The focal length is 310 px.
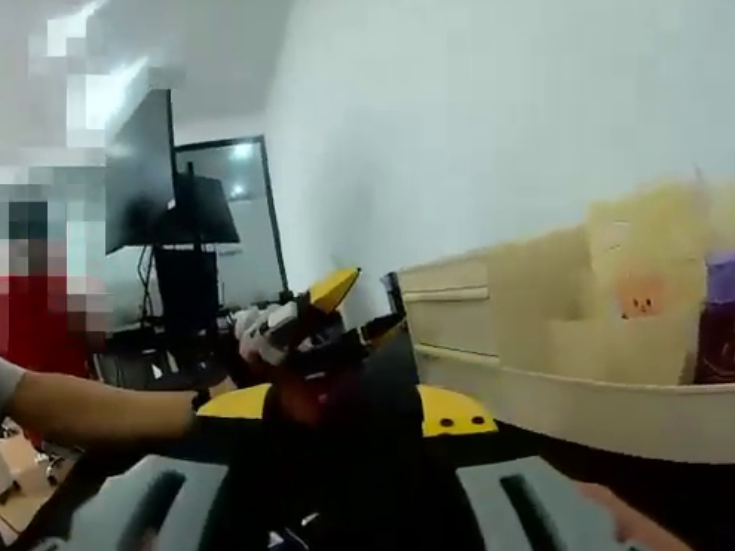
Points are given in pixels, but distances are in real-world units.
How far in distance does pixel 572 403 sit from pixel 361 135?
3.050ft

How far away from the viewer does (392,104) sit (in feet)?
2.38

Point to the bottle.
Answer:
(722,323)

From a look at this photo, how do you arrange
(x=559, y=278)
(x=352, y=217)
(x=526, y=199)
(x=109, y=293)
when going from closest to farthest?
1. (x=559, y=278)
2. (x=526, y=199)
3. (x=352, y=217)
4. (x=109, y=293)

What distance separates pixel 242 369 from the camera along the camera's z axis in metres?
0.30

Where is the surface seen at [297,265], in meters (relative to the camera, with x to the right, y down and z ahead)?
(-0.474, -0.068, 2.098)

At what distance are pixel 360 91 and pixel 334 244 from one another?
667 millimetres

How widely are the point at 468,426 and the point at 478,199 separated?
0.54 m

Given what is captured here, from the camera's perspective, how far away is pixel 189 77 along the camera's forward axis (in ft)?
5.02

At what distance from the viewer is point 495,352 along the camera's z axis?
231mm

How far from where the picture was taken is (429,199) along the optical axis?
692mm

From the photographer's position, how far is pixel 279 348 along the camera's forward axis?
0.30 meters

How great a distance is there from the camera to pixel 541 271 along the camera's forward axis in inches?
9.52

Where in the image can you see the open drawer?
(618,401)

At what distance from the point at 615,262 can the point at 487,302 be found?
118 mm

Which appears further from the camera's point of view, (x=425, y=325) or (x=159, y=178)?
(x=159, y=178)

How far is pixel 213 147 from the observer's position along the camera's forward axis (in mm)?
2350

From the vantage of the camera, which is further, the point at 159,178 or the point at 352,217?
the point at 352,217

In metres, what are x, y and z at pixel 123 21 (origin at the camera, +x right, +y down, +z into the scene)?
(-1.260, -1.285, 0.825)
